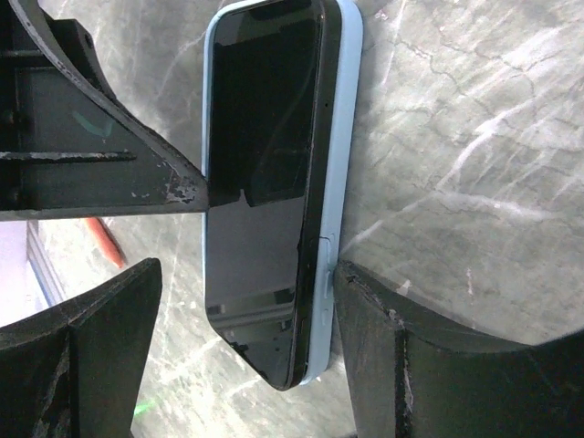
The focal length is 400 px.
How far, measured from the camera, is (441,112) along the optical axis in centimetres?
12.1

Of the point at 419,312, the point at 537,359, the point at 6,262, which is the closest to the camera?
the point at 537,359

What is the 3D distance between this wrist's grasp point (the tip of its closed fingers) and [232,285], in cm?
3.4

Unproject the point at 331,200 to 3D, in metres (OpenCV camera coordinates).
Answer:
(0.014, -0.007, 0.142)

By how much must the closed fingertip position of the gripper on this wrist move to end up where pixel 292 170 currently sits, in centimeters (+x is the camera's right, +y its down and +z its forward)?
(1.7, -3.5, -0.6)

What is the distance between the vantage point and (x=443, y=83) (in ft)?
0.389

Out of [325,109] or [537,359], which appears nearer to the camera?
[537,359]

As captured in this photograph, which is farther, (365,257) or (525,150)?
(365,257)

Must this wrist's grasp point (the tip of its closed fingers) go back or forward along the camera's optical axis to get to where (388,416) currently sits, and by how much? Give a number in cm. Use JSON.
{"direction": "back", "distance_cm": 6.2}

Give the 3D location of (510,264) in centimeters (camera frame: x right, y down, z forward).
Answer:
(6.1, 1.3, 11.5)

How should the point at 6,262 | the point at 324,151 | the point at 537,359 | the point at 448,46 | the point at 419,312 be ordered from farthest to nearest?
the point at 6,262, the point at 324,151, the point at 448,46, the point at 419,312, the point at 537,359

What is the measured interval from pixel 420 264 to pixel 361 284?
30 millimetres

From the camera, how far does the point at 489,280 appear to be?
0.119m

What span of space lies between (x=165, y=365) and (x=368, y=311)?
23.0 cm

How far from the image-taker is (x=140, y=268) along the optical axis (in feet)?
0.409

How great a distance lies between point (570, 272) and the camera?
10.5cm

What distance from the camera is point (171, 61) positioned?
0.214 m

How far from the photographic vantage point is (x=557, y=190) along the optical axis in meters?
0.104

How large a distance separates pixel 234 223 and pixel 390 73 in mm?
86

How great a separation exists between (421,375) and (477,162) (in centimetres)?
7.0

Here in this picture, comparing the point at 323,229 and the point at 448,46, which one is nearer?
the point at 448,46

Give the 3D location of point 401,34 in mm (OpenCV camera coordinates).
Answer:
(34, -57, 125)

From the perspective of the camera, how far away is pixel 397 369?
3.18 inches

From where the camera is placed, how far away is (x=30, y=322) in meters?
0.082

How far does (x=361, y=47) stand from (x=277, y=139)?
4.2 cm

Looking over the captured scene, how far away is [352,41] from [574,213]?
0.080 m

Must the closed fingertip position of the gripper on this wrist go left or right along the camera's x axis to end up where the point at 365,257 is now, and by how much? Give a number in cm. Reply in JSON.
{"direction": "right", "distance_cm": 4.4}
